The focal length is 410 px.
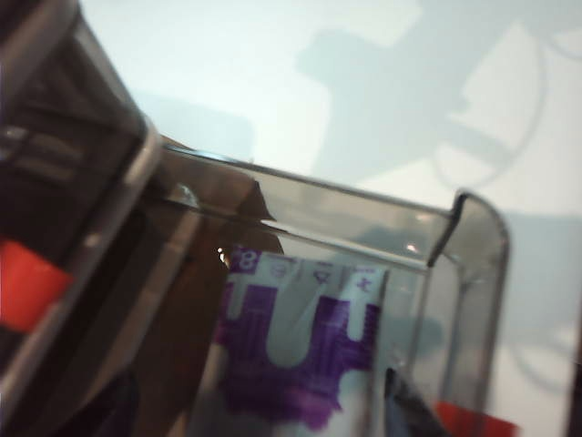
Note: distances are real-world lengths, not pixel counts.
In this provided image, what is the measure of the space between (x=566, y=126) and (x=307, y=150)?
7.23 inches

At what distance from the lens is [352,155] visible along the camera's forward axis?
0.300 meters

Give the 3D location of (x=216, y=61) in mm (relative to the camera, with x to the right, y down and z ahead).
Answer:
(-64, -134, 356)

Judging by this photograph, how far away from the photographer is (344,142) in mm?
305

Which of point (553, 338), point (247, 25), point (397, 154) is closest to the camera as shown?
point (553, 338)

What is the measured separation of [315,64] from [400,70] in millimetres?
69

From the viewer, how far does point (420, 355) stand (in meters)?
0.232

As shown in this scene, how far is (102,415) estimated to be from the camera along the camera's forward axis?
0.080 metres

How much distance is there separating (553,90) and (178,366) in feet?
1.055

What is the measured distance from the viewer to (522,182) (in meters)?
0.276

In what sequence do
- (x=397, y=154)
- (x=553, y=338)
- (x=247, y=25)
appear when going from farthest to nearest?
(x=247, y=25), (x=397, y=154), (x=553, y=338)

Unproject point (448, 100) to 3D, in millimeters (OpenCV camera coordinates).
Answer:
(119, -89, 311)

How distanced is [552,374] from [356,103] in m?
0.220

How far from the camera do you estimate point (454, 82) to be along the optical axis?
318 millimetres

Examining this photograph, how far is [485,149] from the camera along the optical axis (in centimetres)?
28.9

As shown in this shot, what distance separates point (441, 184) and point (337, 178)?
71 millimetres

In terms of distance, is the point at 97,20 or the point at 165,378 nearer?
the point at 165,378

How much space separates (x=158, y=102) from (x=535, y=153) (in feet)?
0.942

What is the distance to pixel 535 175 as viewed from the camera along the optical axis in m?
0.277

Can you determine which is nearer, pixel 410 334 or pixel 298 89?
pixel 410 334

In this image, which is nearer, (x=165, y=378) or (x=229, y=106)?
(x=165, y=378)

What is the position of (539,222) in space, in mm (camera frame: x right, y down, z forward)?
(159, 3, 263)

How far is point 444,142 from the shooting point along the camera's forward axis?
0.296m
